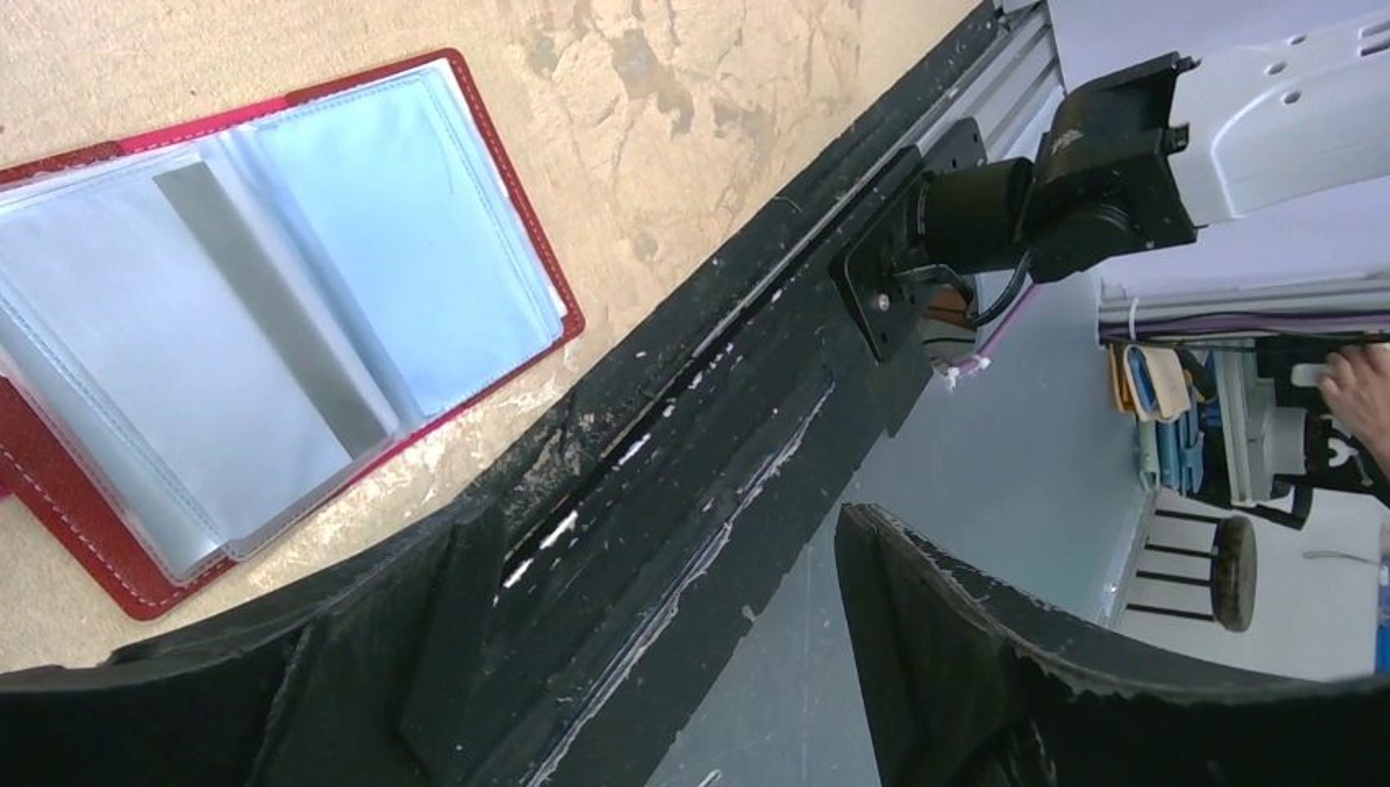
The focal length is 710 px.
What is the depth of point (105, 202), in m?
0.162
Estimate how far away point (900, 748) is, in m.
0.105
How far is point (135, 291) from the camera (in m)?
0.165
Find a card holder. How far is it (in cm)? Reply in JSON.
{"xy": [282, 279], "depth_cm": 19.0}
